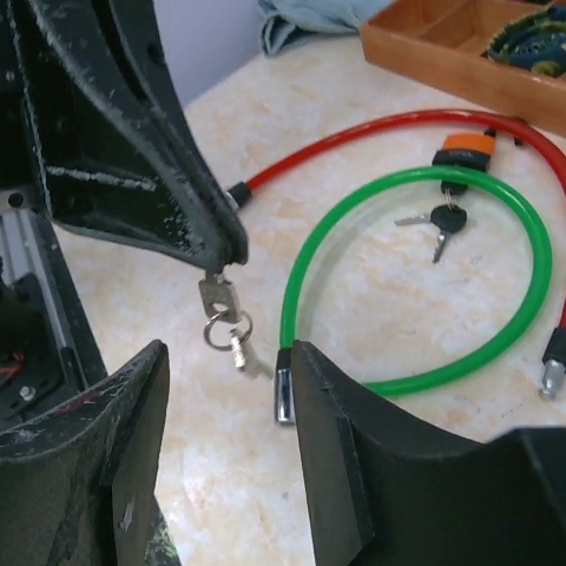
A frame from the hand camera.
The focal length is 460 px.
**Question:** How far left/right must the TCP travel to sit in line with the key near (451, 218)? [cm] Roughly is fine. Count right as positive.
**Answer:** 18

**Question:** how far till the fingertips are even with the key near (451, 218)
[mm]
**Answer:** 211

